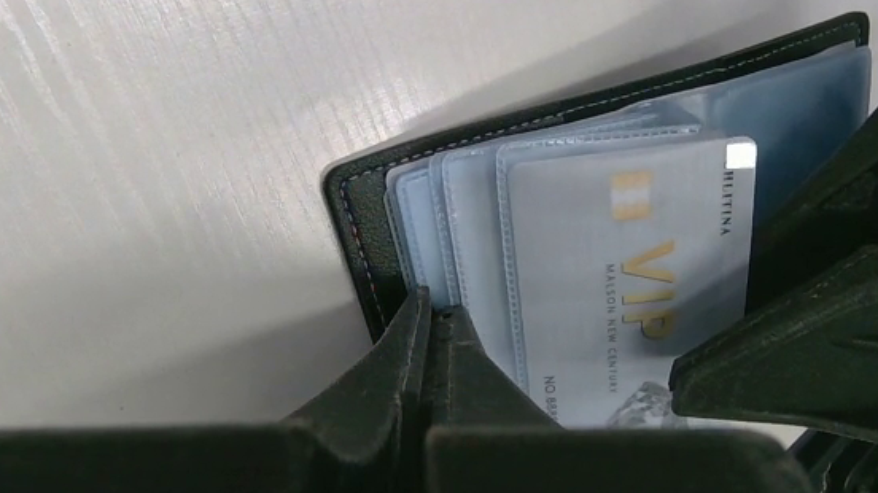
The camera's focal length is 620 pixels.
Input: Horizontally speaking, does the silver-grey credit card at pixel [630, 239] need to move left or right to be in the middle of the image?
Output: Left.
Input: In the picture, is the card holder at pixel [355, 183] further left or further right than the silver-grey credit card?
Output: Left.
